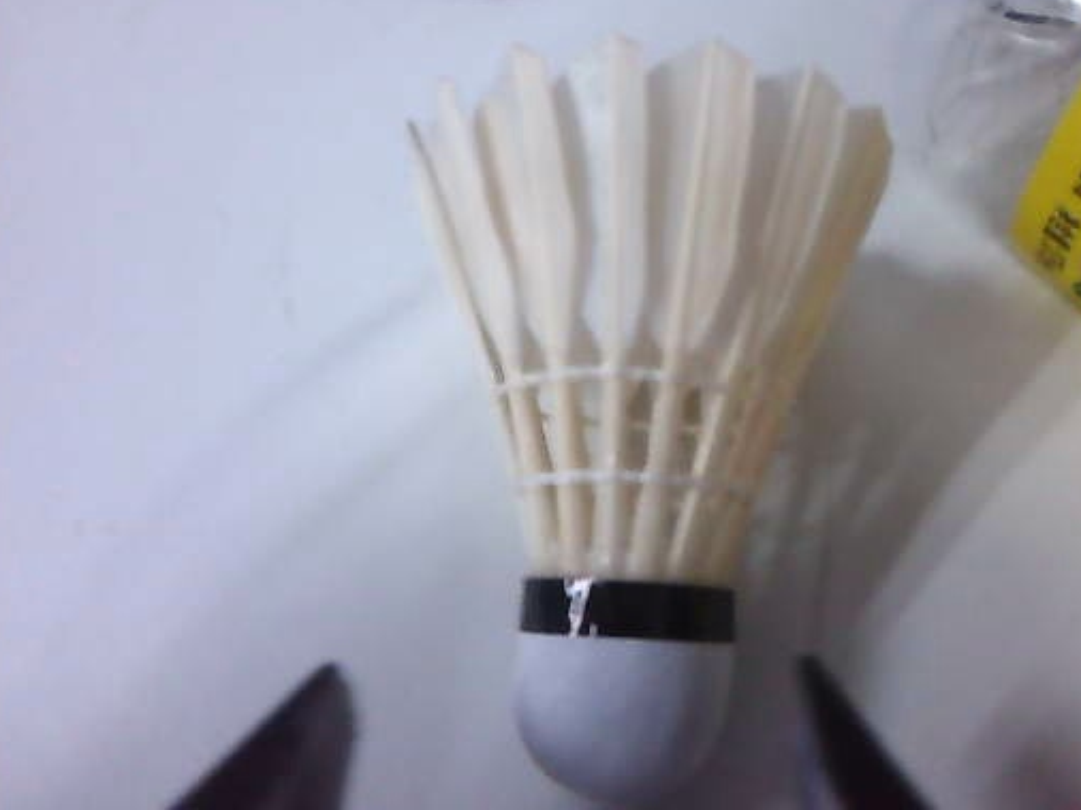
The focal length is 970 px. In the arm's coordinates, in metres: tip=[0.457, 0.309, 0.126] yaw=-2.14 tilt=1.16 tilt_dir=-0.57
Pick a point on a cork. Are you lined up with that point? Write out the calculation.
Cork: at (614, 710)
Where the gripper would land if it went straight down: (591, 708)
Error right in the picture ≈ 0.002 m
Error up in the picture ≈ 0.000 m
Picture right, in the arm's axes = (cos(yaw), sin(yaw)) = (cos(-2.14), sin(-2.14)) = (-0.539, -0.842)
Picture up, in the arm's axes = (-sin(yaw), cos(yaw)) = (0.842, -0.539)
Move = error right * picture right + error up * picture up = 0.002 * (-0.539, -0.842) + 0.000 * (0.842, -0.539) = (-0.001, -0.002) m
Goal = tip + move = (0.457, 0.309) + (-0.001, -0.002) = (0.456, 0.307) m
Distance to move = sqrt((-0.001)^2 + (-0.002)^2) = 0.002 m
Lined up (within 0.02 m)? 0.002 < 0.02, so yes
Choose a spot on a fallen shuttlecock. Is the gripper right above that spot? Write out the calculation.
Fallen shuttlecock: at (629, 492)
Where the gripper would land if it went straight down: (591, 708)
Error right in the picture ≈ 0.003 m
Error up in the picture ≈ 0.022 m
Picture right, in the arm's axes = (cos(yaw), sin(yaw)) = (cos(-2.14), sin(-2.14)) = (-0.539, -0.842)
Picture up, in the arm's axes = (-sin(yaw), cos(yaw)) = (0.842, -0.539)
Move = error right * picture right + error up * picture up = 0.003 * (-0.539, -0.842) + 0.022 * (0.842, -0.539) = (0.017, -0.014) m
Goal = tip + move = (0.457, 0.309) + (0.017, -0.014) = (0.474, 0.295) m
Distance to move = sqrt(0.017^2 + (-0.014)^2) = 0.022 m
Lined up (within 0.02 m)? 0.022 >= 0.02, so no
